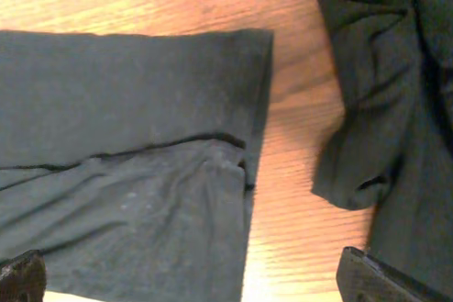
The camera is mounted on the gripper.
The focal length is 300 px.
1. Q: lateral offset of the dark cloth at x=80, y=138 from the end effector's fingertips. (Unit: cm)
Roughly 10.4 centimeters left.
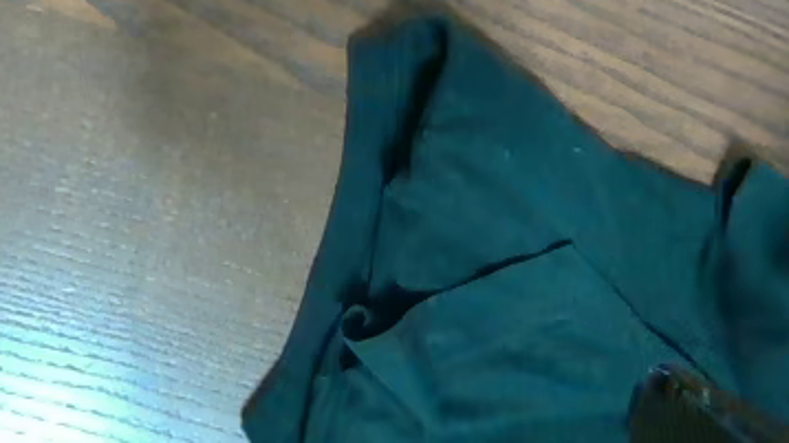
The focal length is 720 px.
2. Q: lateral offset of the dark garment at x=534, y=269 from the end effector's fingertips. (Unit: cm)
Roughly 10.0 centimeters right.
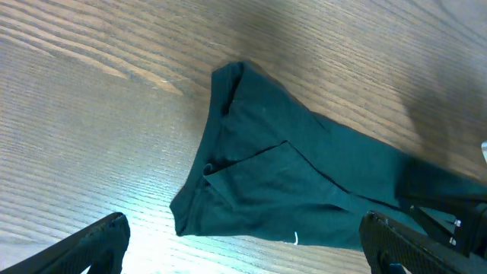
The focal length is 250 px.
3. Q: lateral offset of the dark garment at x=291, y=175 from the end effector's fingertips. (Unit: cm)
Roughly 5.5 centimeters right.
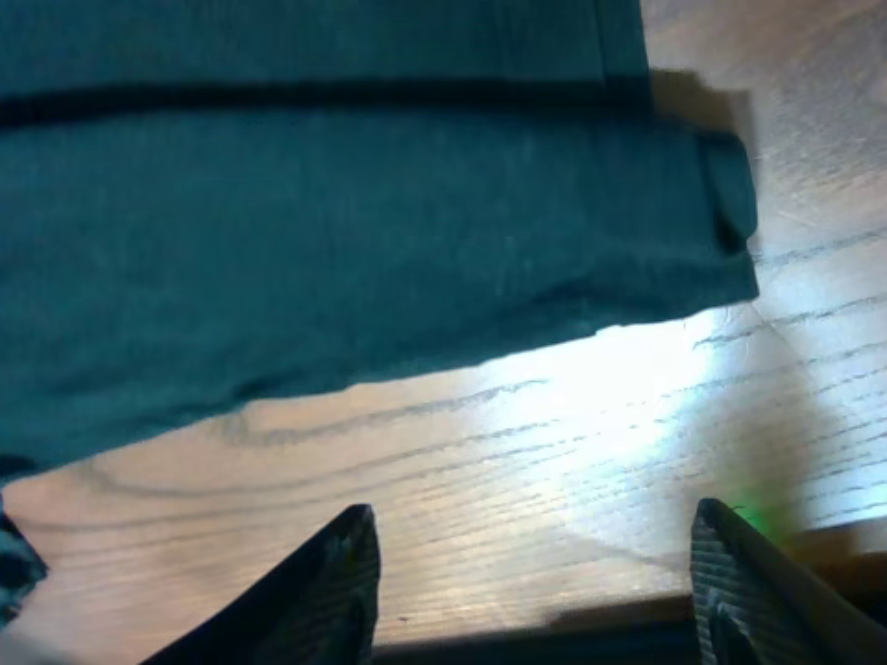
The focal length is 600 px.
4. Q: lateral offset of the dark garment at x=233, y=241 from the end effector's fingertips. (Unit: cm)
Roughly 8.8 centimeters left.
